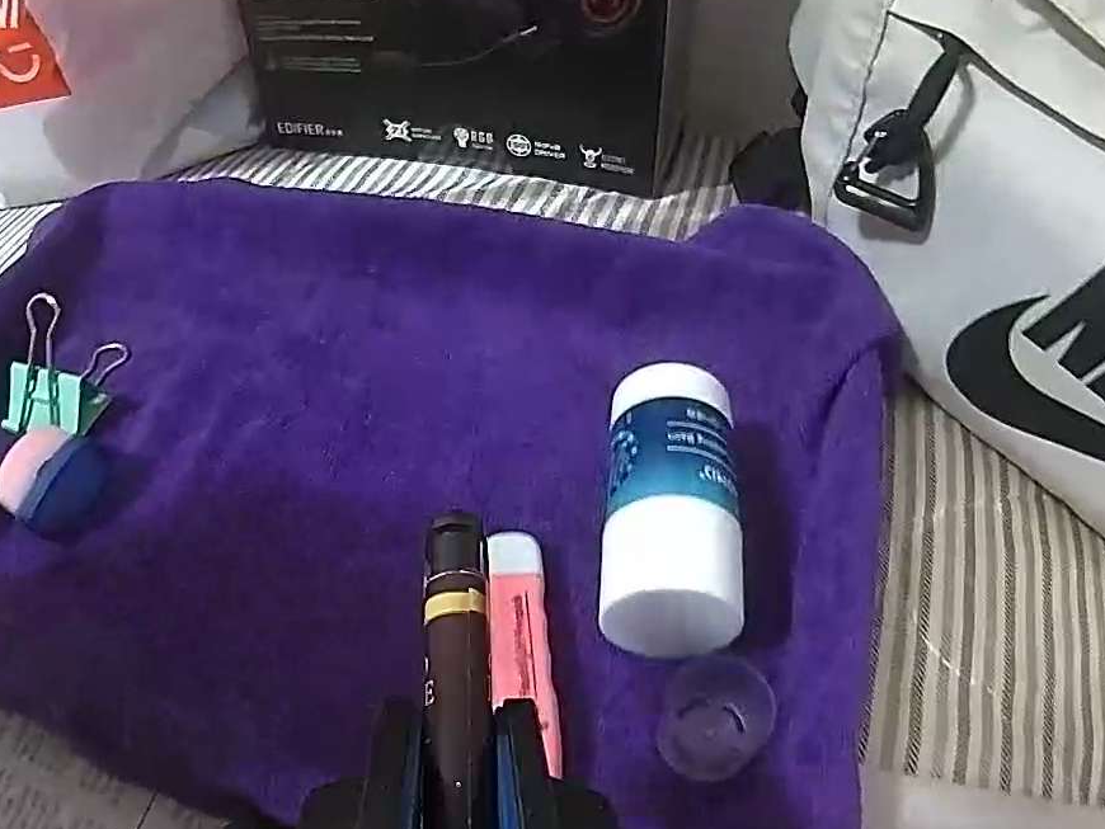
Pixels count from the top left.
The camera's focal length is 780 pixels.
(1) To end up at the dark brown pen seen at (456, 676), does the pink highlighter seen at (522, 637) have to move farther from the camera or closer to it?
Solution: Closer.
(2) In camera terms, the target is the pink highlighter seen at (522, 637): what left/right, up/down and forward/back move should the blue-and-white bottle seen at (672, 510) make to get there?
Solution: Left by 0.035 meters, down by 0.031 meters, forward by 0.009 meters.
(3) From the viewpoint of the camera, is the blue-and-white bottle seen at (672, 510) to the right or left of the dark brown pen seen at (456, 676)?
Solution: Right.
